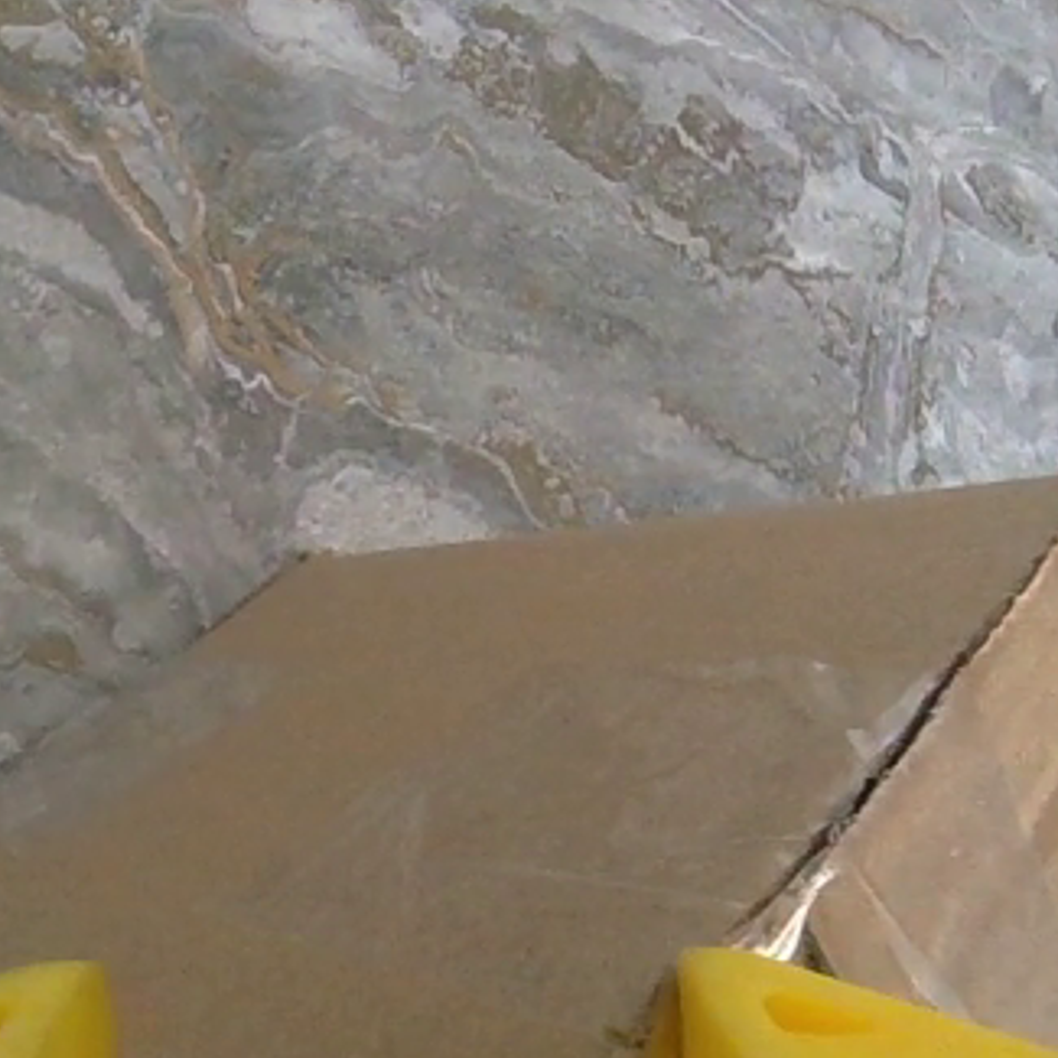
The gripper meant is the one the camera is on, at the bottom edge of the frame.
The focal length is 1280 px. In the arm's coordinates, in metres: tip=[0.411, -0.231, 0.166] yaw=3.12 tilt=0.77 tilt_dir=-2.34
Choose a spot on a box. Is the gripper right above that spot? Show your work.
Box: at (392, 854)
Going straight down, the gripper lands at: (333, 1009)
Error right in the picture ≈ 0.019 m
Error up in the picture ≈ 0.008 m
Picture right, in the arm's axes = (cos(yaw), sin(yaw)) = (cos(3.12), sin(3.12)) = (-1.000, 0.022)
Picture up, in the arm's axes = (-sin(yaw), cos(yaw)) = (-0.022, -1.000)
Move = error right × picture right + error up × picture up = 0.019 × (-1.000, 0.022) + 0.008 × (-0.022, -1.000) = (-0.019, -0.008) m
Goal = tip + move = (0.411, -0.231) + (-0.019, -0.008) = (0.392, -0.239) m
Distance to move = √((-0.019)² + (-0.008)²) = 0.021 m
Lined up (within 0.02 m)? 0.021 ≥ 0.02, so no
